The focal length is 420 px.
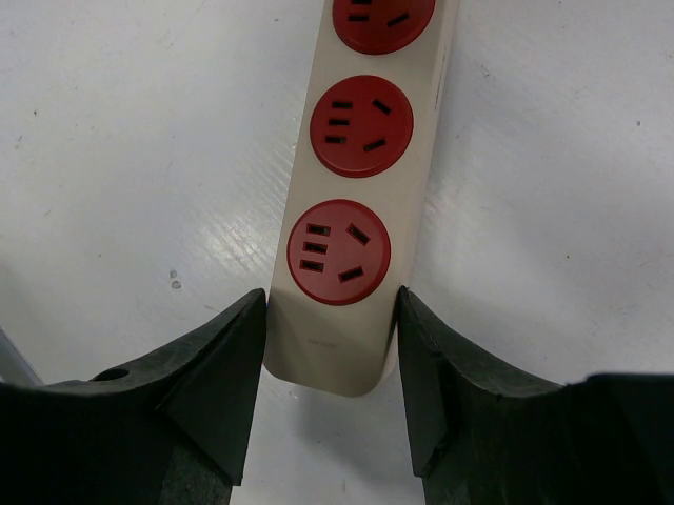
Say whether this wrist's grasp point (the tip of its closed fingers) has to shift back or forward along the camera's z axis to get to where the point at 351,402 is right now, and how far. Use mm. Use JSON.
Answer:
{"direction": "forward", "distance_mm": 20}

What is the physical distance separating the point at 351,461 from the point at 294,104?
0.15 m

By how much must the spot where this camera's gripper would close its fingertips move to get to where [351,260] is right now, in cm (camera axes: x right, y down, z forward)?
(0.7, -1.5, -1.0)

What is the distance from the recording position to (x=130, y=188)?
196mm

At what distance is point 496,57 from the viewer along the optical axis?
0.17 m

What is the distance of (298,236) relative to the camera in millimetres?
144

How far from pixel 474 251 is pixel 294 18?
13.1 centimetres

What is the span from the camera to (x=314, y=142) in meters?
0.14

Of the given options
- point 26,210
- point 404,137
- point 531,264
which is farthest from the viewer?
point 26,210

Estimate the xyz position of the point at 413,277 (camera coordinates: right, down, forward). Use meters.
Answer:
(0.027, 0.011, 0.168)

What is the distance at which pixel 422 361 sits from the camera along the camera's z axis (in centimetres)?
9.4

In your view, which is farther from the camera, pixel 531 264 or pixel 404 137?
pixel 531 264

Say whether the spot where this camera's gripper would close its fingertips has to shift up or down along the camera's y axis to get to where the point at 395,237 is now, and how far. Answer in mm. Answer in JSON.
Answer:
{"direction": "up", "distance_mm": 23}

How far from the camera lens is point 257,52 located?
0.19 meters

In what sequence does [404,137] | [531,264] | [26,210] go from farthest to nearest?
[26,210] → [531,264] → [404,137]

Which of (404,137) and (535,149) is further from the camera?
(535,149)

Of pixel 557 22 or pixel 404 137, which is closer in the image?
pixel 404 137

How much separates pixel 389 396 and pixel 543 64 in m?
0.15

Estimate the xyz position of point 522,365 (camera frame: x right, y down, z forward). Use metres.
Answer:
(0.068, 0.044, 0.158)

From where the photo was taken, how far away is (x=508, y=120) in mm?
165

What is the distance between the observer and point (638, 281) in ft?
0.50

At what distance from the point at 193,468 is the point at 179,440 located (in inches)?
0.41

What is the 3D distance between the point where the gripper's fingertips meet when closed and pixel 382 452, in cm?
6.8

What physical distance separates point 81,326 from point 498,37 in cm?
22.7

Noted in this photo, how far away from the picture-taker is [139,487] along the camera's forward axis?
0.213 feet

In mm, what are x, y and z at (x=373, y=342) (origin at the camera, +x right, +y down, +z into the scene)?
(9, 31, 139)

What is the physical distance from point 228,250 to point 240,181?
3.2 cm
